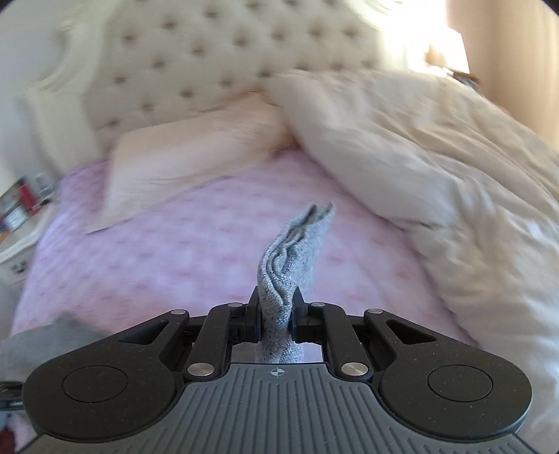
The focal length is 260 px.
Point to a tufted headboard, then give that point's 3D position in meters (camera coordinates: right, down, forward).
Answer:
(209, 59), at (-0.252, -0.633, 0.750)

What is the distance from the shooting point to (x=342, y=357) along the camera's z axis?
61 mm

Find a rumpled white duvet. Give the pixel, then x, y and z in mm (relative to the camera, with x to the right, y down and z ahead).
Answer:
(454, 182), at (289, -89, 352)

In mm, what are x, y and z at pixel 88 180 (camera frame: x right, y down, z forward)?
(-757, -221, 810)

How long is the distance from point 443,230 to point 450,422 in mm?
375

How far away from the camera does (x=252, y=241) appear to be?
1.461 feet

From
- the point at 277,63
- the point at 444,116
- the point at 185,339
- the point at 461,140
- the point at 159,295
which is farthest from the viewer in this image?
the point at 277,63

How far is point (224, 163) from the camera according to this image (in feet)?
2.122

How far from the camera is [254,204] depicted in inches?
20.66

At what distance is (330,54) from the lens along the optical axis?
0.838 metres

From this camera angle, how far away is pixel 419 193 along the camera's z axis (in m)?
0.370

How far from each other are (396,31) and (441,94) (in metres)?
0.507

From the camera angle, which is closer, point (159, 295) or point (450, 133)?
point (159, 295)

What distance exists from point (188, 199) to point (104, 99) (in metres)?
0.627

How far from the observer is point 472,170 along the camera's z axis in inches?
14.79

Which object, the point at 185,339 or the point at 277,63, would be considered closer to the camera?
the point at 185,339

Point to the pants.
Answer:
(291, 258)

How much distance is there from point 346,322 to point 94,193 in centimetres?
94.2

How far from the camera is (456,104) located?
22.58 inches

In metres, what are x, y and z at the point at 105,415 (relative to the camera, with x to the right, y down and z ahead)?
(-0.036, 0.037, 0.035)
